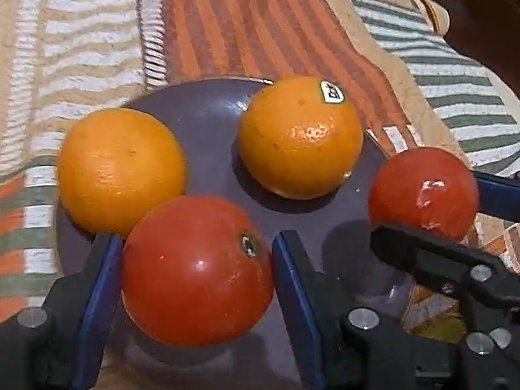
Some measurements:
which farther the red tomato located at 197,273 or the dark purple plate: the dark purple plate
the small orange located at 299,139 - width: 6.5 cm
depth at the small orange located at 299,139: 19.2 cm
